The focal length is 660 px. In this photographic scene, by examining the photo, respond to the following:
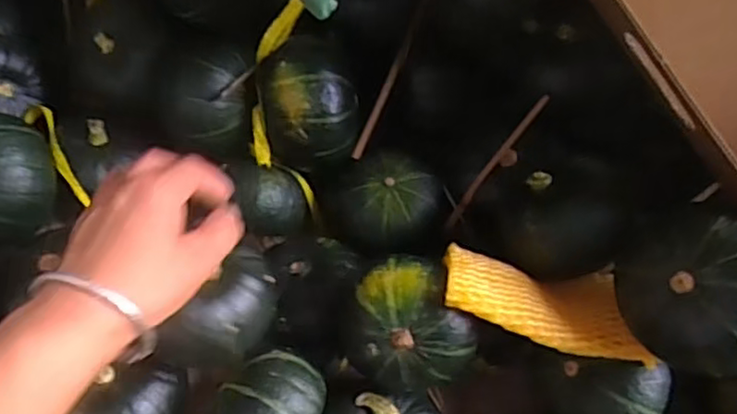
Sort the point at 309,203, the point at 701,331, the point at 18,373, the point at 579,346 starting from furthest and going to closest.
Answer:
the point at 309,203 > the point at 579,346 > the point at 701,331 > the point at 18,373

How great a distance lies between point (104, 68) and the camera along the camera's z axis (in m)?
0.51

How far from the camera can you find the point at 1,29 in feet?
1.93

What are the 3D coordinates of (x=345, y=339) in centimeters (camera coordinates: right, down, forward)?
(-1.5, 8.6, 42.4)

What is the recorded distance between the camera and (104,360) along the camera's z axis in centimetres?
30.3

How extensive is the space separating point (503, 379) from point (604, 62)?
0.24 metres

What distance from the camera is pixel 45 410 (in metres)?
0.28

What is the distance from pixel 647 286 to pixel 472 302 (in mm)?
98

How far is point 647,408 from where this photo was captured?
0.40 meters

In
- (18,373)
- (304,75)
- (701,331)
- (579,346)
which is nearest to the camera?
(18,373)

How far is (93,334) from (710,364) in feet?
1.01

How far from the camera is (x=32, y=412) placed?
0.27 meters

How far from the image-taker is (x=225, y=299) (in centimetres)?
39.9

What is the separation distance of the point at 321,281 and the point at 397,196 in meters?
0.09

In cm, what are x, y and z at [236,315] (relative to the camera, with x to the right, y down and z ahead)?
(-8.0, 6.6, 40.0)

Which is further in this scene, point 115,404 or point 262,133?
point 262,133

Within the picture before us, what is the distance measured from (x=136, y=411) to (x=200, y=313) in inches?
3.44

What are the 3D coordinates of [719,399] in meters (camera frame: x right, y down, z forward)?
(0.232, 0.127, 0.430)

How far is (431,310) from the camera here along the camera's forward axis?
39.5 cm

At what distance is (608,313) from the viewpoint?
404 millimetres

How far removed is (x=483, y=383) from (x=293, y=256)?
16.6 centimetres

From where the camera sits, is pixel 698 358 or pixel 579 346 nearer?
pixel 698 358
